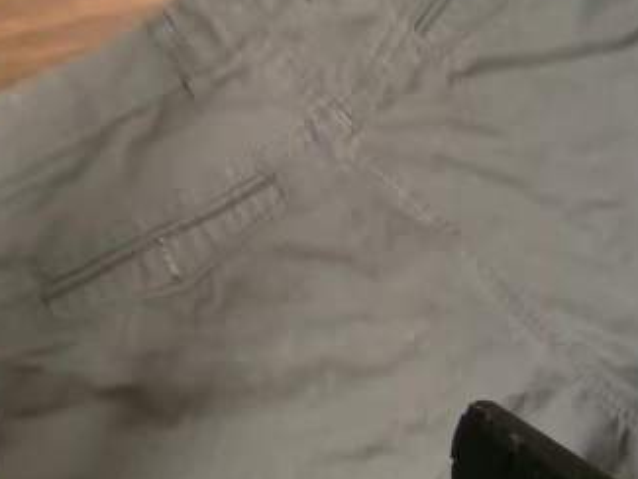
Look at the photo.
the welt pocket seen at (167, 244)/point (633, 283) closer to camera: the welt pocket seen at (167, 244)
d(point (633, 283), point (232, 340)): 223 millimeters
the shorts seen at (385, 236) camera depth: 347 millimeters
range to point (275, 285): 335 millimeters
point (319, 297) range from camera: 341 millimeters
distance camera to point (232, 340): 331 millimeters
lens-to-point (187, 462) distance: 329 millimeters
point (295, 18) distance to camera: 332 millimeters
